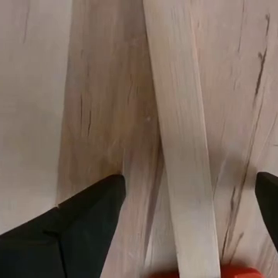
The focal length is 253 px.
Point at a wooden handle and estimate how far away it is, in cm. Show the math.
Location: (179, 147)
Edges: (161, 141), (206, 136)
Size in pixels = sqrt((206 - 161)^2 + (141 - 136)^2) = 45 px
Actual size ≈ 1.8 cm
Depth = focal length * actual size / size in pixels = 253 * 1.8 / 45 = 10.1 cm
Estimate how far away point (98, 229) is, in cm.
8.1
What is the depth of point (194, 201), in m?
0.11
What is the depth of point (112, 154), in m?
0.10
